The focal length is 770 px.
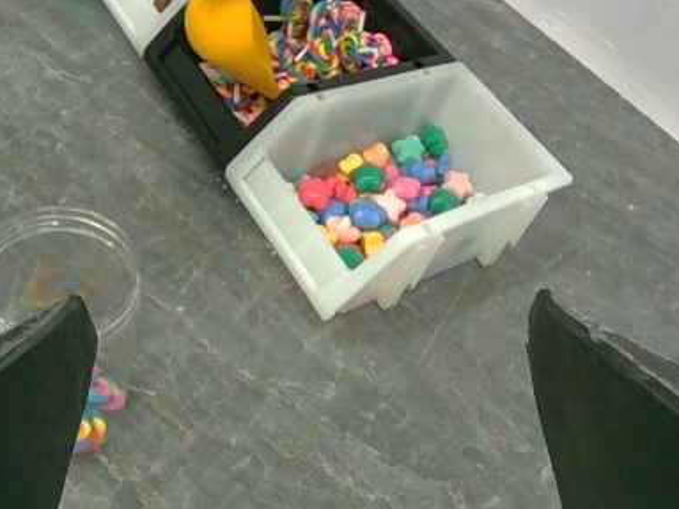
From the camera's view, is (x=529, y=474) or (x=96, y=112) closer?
(x=529, y=474)

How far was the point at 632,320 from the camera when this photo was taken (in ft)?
1.76

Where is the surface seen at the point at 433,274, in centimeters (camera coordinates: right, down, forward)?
(6.1, 1.2, 50.4)

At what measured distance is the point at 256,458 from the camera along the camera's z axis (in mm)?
397

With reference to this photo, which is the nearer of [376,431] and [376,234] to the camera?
[376,431]

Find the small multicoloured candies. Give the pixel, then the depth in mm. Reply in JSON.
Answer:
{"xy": [376, 194], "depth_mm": 514}

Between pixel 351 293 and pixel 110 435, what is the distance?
0.478ft

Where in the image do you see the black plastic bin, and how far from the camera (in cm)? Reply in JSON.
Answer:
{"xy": [194, 105], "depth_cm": 50.2}

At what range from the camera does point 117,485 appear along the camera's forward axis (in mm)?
368

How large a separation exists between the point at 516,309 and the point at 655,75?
34.2 centimetres

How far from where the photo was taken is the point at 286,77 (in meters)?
0.55

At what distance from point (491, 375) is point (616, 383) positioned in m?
0.37

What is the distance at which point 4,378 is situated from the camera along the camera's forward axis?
10.6 centimetres

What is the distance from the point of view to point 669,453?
0.09 metres

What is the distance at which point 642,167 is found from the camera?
657 millimetres

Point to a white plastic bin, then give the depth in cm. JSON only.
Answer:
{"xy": [491, 219], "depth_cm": 46.8}

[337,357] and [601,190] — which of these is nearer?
[337,357]

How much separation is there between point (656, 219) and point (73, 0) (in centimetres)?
49.3

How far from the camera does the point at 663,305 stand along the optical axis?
0.56 meters

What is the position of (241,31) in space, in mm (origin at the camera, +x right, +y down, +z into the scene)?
(-59, -135, 455)
